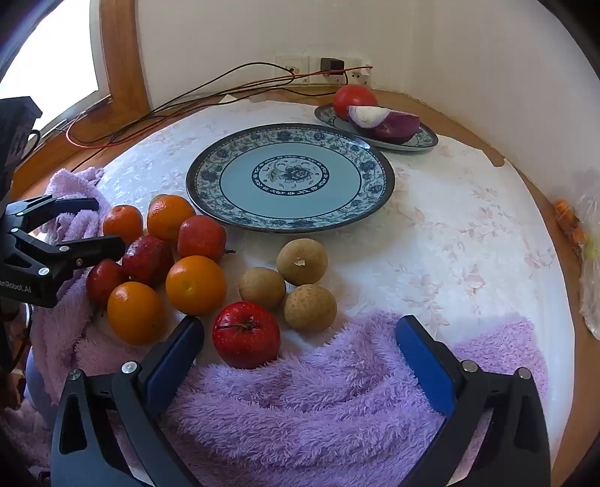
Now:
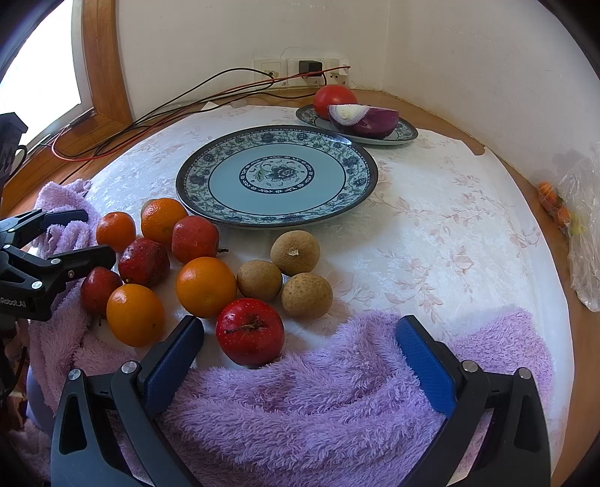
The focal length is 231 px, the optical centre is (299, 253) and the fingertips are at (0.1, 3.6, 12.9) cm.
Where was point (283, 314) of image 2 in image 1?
[284, 324]
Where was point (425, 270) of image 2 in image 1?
[435, 287]
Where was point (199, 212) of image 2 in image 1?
[207, 211]
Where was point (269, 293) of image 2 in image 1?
[270, 303]
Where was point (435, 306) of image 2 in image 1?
[441, 327]
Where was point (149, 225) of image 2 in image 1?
[155, 223]
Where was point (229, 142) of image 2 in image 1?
[244, 138]
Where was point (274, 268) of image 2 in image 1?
[278, 277]
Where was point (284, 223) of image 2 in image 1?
[293, 228]
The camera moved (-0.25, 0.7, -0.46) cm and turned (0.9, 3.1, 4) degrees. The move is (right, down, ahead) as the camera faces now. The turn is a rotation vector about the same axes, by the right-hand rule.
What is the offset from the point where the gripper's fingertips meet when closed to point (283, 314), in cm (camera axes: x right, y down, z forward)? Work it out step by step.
Match in image 1: (284, 324)
Lens distortion: small
Corrected for the turn = (284, 324) rotated by (-0.9, -3.1, -4) degrees = (276, 330)
Parallax in y = 330 − 314 = 16 px
Pixels from centre = 330 − 253 = 77 px
Depth = (focal length × move down − pixels from centre × move ahead) ÷ parallax = (231 × 0.7 − 77 × (-0.46)) ÷ 16 = (161.7 − (-35.42)) ÷ 16 = 197.12 ÷ 16 = 12.3 cm
Right of the camera ≈ -0.8 cm
Down from the camera ≈ 3.4 cm
Offset = (right, down, depth) − fingertips = (-0.8, 3.4, 12.3) − (0.1, 3.6, 12.9) = (-0.9, -0.2, -0.6) cm
If I closed now, would that point be between the fingertips? yes
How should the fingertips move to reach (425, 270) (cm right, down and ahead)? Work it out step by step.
Match in image 1: (435, 287)
Lens distortion: too large to triangulate
Depth ≈ 13.7 cm
Right of the camera ≈ 8.4 cm
Down from the camera ≈ 1.1 cm
Offset = (right, down, depth) − fingertips = (8.4, 1.1, 13.7) − (0.1, 3.6, 12.9) = (8.3, -2.5, 0.8) cm
If I closed now, would that point be between the fingertips? no
